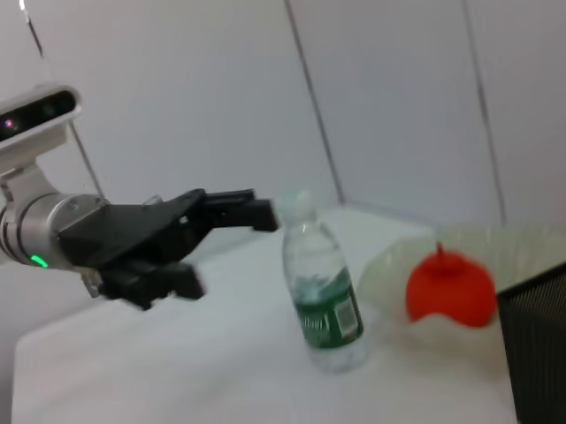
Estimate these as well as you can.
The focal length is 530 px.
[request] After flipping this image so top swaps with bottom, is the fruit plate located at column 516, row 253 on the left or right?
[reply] right
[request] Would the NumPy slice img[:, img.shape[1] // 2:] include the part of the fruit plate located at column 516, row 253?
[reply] yes
